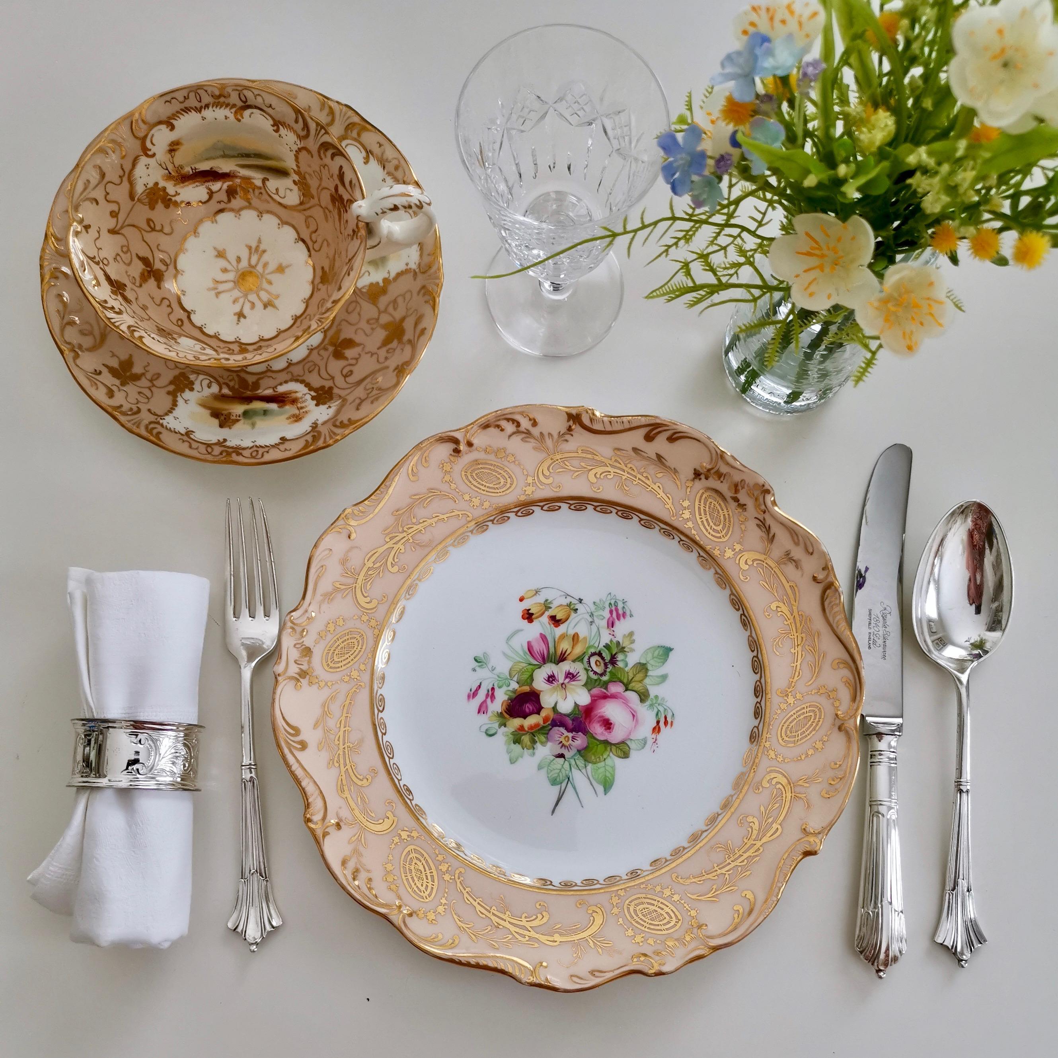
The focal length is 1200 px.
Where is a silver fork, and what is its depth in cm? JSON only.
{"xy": [246, 652], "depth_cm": 46.0}
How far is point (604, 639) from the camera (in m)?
0.463
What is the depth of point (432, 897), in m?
0.434
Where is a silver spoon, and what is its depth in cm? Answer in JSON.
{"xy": [957, 646], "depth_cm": 46.9}
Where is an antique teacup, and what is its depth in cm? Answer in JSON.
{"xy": [228, 223], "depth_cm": 48.8}
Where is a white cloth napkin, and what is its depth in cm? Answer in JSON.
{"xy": [130, 825], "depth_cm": 43.3}
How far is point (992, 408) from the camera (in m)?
0.496
